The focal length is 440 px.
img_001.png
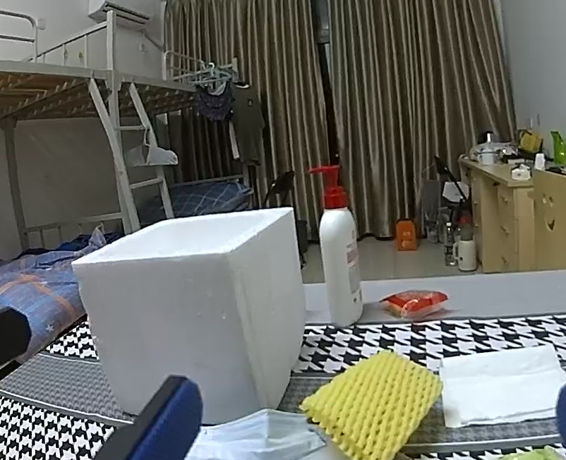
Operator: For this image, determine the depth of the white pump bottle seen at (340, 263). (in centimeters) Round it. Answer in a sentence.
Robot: The depth of the white pump bottle seen at (340, 263) is 51cm.
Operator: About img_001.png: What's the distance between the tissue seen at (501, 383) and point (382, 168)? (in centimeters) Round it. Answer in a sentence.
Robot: The segment joining the tissue seen at (501, 383) and point (382, 168) has a length of 364cm.
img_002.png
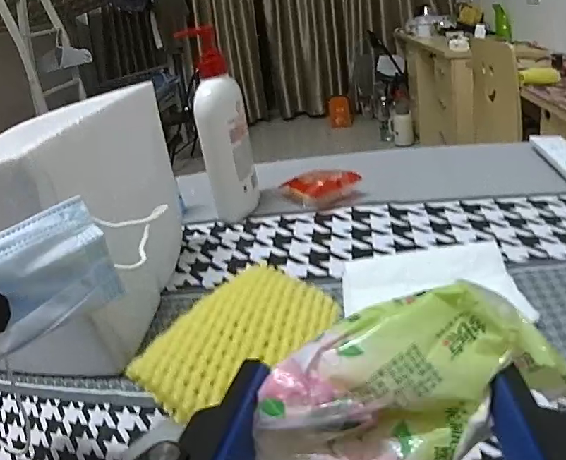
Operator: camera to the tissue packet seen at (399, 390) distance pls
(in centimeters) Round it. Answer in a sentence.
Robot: As far as I can tell, the tissue packet seen at (399, 390) is 9cm from the camera.
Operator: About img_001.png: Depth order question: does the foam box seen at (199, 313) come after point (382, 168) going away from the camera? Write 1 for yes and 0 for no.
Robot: 0
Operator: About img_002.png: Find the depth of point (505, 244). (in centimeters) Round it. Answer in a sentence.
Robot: From the lens, point (505, 244) is about 32cm away.
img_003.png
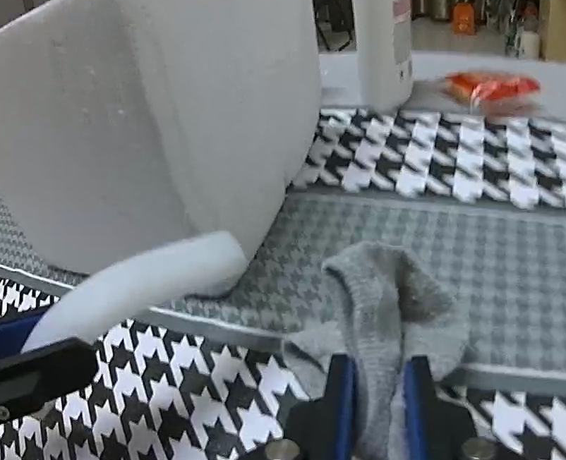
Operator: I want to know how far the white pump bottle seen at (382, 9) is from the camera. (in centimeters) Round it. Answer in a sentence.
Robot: The camera's distance to the white pump bottle seen at (382, 9) comes out to 29cm.
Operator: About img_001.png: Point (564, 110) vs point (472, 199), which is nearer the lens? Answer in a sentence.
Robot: Of point (564, 110) and point (472, 199), nearest the camera position is point (564, 110).
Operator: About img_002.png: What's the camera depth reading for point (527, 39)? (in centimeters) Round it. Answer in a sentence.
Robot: As far as I can tell, point (527, 39) is 189cm from the camera.
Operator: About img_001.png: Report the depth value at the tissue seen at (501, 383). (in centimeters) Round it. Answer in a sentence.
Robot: The depth at the tissue seen at (501, 383) is 33cm.
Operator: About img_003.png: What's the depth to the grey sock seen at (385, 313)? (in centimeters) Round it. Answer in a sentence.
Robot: The depth of the grey sock seen at (385, 313) is 13cm.
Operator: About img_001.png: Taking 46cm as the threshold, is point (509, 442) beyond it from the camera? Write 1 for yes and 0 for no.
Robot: 0
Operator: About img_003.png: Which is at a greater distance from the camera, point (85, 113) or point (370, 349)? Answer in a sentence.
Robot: From the camera's viewpoint, the farther of point (85, 113) and point (370, 349) is point (85, 113).
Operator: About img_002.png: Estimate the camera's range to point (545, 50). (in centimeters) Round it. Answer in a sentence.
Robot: Along the camera's viewing axis, point (545, 50) is 157cm out.
